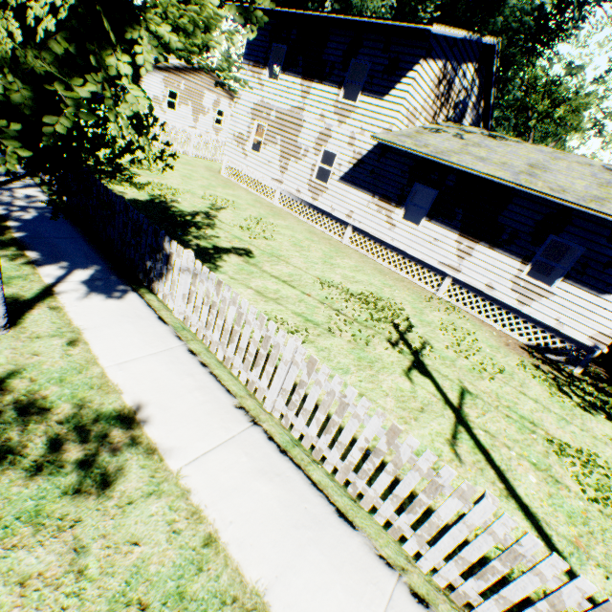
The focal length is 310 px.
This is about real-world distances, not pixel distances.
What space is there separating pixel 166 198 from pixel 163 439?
1039cm

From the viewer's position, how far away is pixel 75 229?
6895 millimetres

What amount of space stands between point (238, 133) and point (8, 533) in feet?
63.9

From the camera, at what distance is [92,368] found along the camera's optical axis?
3.92 metres

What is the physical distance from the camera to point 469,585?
296 cm

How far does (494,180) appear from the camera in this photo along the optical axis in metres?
9.66

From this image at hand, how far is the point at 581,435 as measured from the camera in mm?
6875

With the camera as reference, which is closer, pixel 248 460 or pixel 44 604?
pixel 44 604

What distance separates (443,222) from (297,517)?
1161 centimetres

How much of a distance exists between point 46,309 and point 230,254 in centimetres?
495

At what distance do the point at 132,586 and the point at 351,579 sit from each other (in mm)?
1902

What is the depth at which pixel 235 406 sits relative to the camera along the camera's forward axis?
13.7 feet

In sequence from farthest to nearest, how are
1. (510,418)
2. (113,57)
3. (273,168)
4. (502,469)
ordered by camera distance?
(273,168) → (510,418) → (502,469) → (113,57)

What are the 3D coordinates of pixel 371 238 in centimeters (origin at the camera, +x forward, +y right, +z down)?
(1394, 298, -307)

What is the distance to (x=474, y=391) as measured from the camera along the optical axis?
693cm

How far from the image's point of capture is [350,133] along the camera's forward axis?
13625 millimetres

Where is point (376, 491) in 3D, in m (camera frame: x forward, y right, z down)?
(3.45, 0.79, 2.08)

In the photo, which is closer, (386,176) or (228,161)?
(386,176)

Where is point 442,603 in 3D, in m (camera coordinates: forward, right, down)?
(2.98, 1.33, 2.90)

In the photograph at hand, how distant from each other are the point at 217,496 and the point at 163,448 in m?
0.80

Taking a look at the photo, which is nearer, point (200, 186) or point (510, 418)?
point (510, 418)

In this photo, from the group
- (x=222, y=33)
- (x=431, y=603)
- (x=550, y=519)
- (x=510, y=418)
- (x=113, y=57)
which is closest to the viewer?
(x=222, y=33)

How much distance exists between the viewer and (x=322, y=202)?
594 inches
